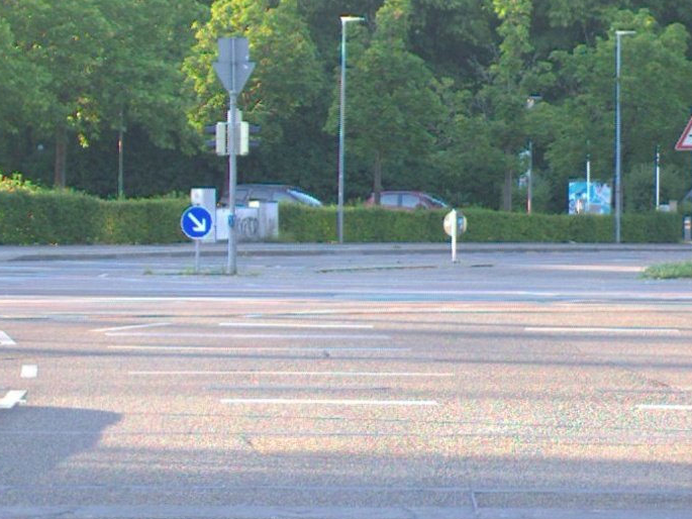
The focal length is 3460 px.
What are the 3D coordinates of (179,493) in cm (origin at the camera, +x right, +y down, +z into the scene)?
(-86, 120, 1796)

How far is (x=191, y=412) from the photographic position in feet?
79.4

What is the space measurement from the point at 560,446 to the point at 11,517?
6075 millimetres

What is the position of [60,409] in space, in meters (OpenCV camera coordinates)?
(-1.98, 1.04, 24.10)

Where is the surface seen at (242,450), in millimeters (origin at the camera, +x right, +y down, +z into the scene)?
(-621, 1148, 20913)

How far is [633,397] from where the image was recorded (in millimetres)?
26006

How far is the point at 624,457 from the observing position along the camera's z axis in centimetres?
2102

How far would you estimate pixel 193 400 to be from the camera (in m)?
25.2

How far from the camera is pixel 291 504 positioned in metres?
17.5

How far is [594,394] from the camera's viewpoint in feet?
86.5

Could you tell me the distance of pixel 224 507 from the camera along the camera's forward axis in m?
17.3

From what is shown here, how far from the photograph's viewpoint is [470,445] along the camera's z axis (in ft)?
71.3

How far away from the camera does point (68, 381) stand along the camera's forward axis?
2718 centimetres

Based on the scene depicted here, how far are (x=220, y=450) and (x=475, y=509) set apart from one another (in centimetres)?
357
